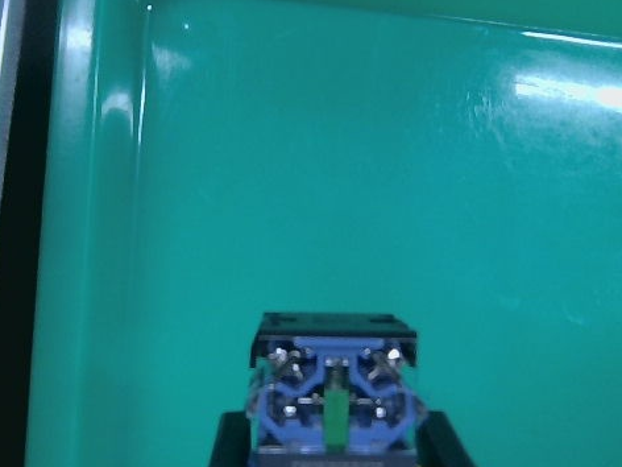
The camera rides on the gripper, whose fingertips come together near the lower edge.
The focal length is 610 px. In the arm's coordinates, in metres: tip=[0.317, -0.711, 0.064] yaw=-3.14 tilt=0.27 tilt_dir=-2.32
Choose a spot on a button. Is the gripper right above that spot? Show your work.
Button: at (332, 424)
Going straight down, the gripper lands at: (335, 452)
Offset right in the image ≈ -0.008 m
Offset up in the image ≈ 0.014 m
Image right, in the arm's axes = (cos(yaw), sin(yaw)) = (cos(-3.14), sin(-3.14)) = (-1.000, -0.002)
Image up, in the arm's axes = (-sin(yaw), cos(yaw)) = (0.002, -1.000)
Move = offset right * image right + offset up * image up = -0.008 * (-1.000, -0.002) + 0.014 * (0.002, -1.000) = (0.008, -0.014) m
New position = tip + move = (0.317, -0.711) + (0.008, -0.014) = (0.325, -0.725) m
Length of the move = sqrt(0.008^2 + (-0.014)^2) = 0.016 m
Lined up (within 0.02 m)? 0.016 < 0.02, so yes
